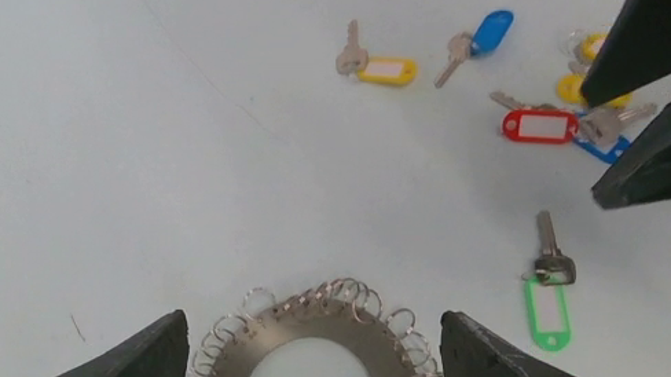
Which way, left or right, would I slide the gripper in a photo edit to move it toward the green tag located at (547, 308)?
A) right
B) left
A

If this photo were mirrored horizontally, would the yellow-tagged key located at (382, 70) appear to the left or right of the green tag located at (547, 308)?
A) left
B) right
B

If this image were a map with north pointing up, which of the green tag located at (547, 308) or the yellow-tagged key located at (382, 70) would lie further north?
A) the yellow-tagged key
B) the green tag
A

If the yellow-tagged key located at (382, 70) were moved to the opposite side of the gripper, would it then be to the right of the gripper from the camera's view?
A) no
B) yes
A

